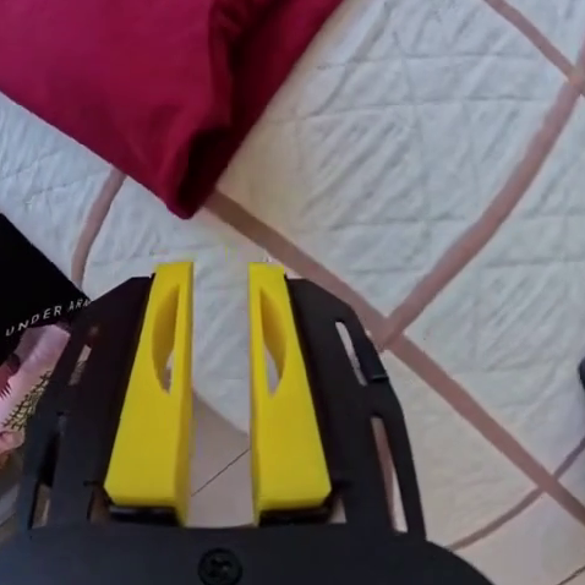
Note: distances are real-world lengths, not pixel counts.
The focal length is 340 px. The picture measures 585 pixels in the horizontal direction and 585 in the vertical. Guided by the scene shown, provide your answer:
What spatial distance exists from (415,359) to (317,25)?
211mm

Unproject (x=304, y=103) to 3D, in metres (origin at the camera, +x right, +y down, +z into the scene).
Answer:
(0.010, -0.109, 0.183)

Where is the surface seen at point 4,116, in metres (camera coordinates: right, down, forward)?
(-0.237, -0.159, 0.200)

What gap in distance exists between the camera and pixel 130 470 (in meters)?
0.056

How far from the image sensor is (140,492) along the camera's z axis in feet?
0.175

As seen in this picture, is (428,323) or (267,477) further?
(428,323)

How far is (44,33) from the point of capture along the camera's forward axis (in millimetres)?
165

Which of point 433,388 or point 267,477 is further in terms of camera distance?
point 433,388

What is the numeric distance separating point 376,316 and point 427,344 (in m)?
0.039

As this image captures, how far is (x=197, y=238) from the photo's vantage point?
21.2 cm

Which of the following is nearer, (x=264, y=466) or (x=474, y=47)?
(x=264, y=466)

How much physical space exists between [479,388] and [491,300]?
0.198 ft

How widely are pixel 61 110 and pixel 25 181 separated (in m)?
0.080

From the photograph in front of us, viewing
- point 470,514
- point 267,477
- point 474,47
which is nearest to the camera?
point 267,477

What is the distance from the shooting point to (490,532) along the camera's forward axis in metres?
0.242

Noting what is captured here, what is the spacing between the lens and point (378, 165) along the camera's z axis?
7.38 inches

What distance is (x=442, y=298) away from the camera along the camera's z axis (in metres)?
0.202

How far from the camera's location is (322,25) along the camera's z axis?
0.557ft

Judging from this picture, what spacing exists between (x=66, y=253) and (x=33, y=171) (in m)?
0.076

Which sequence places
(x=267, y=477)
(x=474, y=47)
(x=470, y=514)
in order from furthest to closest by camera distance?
(x=470, y=514), (x=474, y=47), (x=267, y=477)

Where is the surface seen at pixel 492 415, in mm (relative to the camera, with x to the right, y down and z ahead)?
(146, 83, 215)

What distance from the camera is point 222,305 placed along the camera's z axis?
22.3 centimetres

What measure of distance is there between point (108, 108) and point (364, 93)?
15.6 centimetres
